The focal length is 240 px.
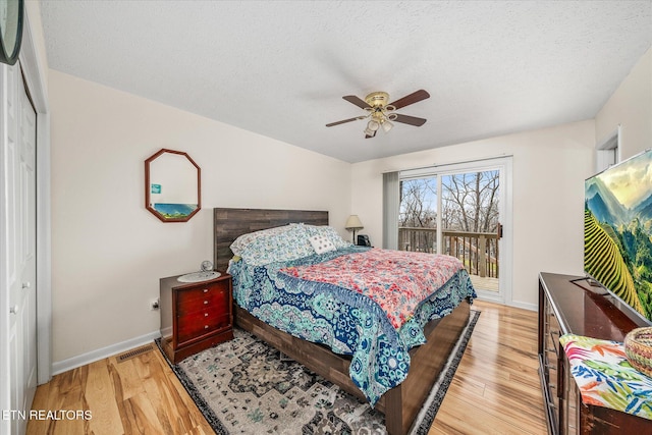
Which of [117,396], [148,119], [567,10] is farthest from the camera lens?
[148,119]

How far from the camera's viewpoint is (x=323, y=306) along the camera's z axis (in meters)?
1.69

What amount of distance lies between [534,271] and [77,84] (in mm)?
5371

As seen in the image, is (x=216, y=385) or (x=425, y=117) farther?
(x=425, y=117)

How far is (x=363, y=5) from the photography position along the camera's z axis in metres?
1.35

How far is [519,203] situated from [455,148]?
3.96 ft

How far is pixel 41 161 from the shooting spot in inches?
71.9

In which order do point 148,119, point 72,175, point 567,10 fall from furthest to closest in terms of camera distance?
point 148,119, point 72,175, point 567,10

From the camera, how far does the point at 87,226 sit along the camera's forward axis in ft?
6.81

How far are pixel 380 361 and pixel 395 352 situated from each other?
0.10 metres

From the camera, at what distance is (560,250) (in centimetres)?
307

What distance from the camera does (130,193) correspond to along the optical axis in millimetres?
2305

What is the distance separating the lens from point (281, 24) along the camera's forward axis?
4.89ft

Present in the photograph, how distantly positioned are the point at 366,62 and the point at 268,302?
210 centimetres

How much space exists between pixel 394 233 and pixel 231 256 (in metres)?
2.99

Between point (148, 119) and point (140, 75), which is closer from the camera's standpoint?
point (140, 75)

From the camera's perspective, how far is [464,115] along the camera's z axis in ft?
9.07

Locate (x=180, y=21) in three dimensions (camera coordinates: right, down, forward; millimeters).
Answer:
(-885, -1192, 1477)

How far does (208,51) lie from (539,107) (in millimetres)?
3218

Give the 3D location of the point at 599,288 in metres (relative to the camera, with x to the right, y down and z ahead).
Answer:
(1.83, 0.48, 1.62)

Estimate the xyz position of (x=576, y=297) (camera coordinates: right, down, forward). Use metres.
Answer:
(1.51, 0.49, 1.46)

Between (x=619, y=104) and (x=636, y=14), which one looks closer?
(x=636, y=14)

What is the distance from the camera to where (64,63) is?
73.6 inches
